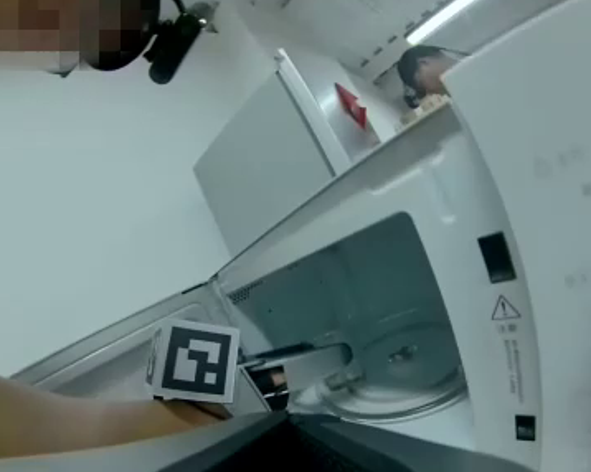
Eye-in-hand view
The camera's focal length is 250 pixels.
farther target (the spot at (253, 132), the spot at (126, 154)): The spot at (126, 154)
the spot at (326, 299) observed depth: 470 mm
the spot at (159, 226) range from camera: 917 mm
